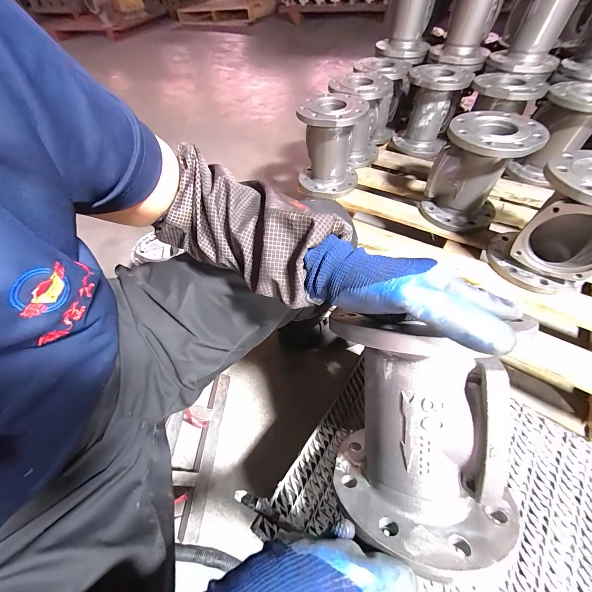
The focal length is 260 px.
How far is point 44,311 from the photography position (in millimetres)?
160

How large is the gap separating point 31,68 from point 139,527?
39.6 centimetres

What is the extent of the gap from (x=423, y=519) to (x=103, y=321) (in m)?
0.354

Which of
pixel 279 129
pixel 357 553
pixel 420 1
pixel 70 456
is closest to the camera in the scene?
pixel 357 553

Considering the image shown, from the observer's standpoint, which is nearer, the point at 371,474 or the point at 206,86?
the point at 371,474

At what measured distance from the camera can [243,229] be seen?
25.5cm

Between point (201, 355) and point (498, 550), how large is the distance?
0.364 m

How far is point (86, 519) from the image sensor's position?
257mm

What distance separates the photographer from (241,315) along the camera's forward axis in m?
0.341

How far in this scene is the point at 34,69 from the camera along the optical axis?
0.138 metres

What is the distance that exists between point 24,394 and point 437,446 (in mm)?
336

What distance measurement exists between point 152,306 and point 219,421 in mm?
396

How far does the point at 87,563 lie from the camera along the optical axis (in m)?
0.232

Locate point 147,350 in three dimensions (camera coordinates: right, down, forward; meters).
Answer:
(-0.185, 0.068, 0.323)

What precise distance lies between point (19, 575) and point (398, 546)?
0.326 meters

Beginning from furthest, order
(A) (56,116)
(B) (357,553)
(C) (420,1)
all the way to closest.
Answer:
1. (C) (420,1)
2. (B) (357,553)
3. (A) (56,116)

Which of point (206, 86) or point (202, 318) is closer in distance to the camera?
point (202, 318)

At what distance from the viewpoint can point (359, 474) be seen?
12.66 inches

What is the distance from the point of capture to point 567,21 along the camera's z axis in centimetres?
76.3

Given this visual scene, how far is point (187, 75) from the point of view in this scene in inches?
77.40

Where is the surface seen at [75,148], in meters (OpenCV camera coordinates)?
(-0.140, -0.094, 0.165)

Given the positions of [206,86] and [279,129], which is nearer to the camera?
[279,129]

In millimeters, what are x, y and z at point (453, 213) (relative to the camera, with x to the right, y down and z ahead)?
(432, -226, 712)
